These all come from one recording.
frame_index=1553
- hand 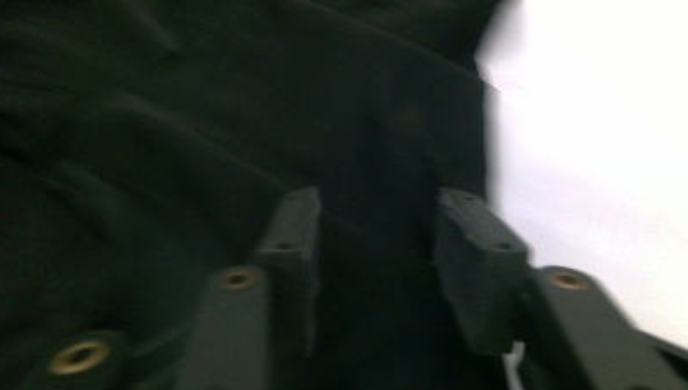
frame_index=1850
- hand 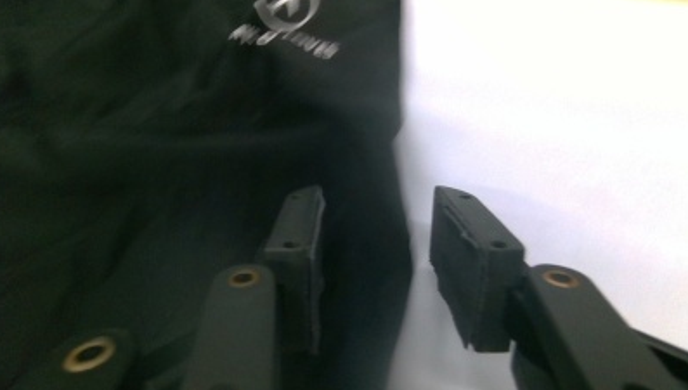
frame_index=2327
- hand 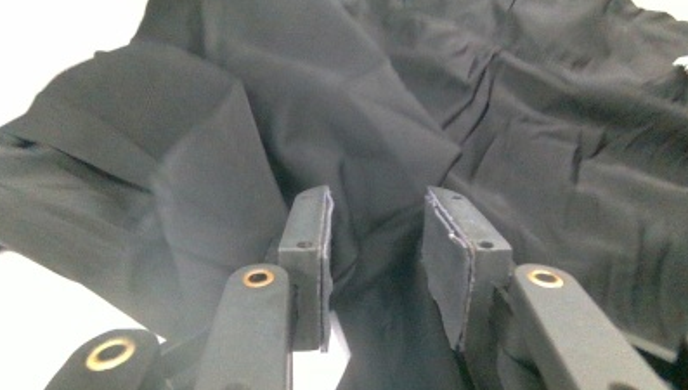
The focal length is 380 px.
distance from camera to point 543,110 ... 19.3 cm
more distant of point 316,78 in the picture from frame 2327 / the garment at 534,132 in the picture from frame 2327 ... The garment at 534,132 in the picture from frame 2327
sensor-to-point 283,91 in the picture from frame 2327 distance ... 14.4 cm
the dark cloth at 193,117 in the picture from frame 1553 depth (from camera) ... 17.9 cm
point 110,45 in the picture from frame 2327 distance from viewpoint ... 19.7 cm
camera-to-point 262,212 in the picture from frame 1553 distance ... 15.1 cm
